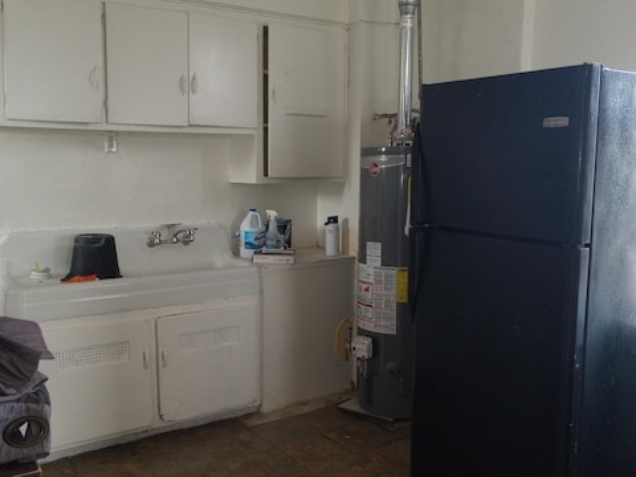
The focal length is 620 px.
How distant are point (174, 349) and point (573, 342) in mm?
1812

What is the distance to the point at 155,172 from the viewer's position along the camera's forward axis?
328cm

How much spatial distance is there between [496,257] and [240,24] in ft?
6.12

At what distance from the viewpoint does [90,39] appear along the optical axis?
2735 millimetres

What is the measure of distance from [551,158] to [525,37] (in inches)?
57.9

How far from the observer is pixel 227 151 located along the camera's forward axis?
3487 mm

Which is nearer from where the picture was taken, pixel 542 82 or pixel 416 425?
pixel 542 82

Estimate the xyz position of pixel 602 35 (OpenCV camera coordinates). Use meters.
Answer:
(1.25, -0.89, 2.72)

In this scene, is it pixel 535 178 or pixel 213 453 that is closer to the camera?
pixel 535 178

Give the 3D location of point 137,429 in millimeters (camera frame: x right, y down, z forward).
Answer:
(-839, 888, 2856)

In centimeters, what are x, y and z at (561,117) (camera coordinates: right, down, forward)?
(71, -35, 181)

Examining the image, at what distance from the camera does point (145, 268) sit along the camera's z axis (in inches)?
127

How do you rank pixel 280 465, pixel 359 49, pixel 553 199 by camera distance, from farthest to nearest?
pixel 359 49
pixel 280 465
pixel 553 199

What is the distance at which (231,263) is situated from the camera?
3.36 metres

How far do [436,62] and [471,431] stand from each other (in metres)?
2.25

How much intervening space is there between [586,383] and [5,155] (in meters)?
2.61

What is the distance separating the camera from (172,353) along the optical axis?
9.56 feet

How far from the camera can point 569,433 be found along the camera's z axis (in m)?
1.85

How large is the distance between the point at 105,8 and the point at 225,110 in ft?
2.36

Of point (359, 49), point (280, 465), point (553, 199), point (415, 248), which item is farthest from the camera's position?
point (359, 49)

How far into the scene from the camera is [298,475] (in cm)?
267

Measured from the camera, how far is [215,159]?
346cm

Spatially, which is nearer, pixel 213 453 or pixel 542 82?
pixel 542 82
